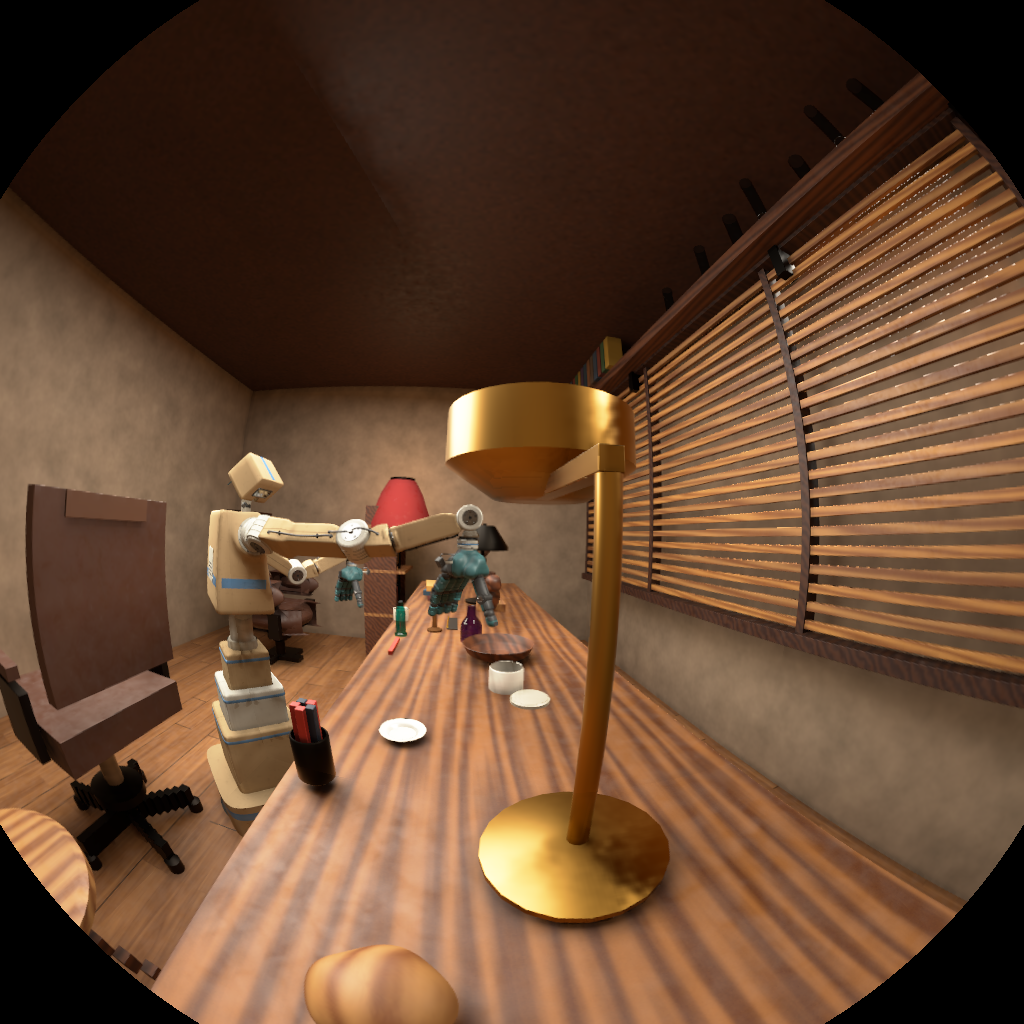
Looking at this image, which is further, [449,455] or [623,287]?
[623,287]

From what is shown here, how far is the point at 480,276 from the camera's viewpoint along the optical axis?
79.56 inches

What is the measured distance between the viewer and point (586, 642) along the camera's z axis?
3.940m

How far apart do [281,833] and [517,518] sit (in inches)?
148.21

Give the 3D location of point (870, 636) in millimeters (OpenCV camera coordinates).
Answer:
(1200, 417, 729)

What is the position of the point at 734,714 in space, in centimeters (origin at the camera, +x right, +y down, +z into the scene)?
(124.8, 113.6, 153.7)

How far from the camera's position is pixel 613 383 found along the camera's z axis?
2837 millimetres

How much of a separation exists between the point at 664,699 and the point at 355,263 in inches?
145.28

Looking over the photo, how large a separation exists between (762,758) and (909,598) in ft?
3.891

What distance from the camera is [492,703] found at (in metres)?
0.858

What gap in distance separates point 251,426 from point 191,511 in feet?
4.691

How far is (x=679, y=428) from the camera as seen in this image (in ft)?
6.711

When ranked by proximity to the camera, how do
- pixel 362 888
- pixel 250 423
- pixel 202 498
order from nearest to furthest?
pixel 362 888 < pixel 202 498 < pixel 250 423

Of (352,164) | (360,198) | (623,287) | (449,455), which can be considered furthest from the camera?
(623,287)

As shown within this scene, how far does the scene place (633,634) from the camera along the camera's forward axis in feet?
9.481

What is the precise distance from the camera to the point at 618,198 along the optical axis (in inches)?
50.14

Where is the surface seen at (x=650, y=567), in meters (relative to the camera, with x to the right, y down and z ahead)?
(0.955, 0.383, 2.350)

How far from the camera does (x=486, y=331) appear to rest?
9.015ft

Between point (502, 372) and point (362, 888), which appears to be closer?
point (362, 888)

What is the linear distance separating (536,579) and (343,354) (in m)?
3.138

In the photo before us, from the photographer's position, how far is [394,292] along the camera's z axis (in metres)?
2.145

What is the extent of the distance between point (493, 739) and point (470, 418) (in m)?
0.651

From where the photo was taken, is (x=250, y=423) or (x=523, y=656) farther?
(x=250, y=423)
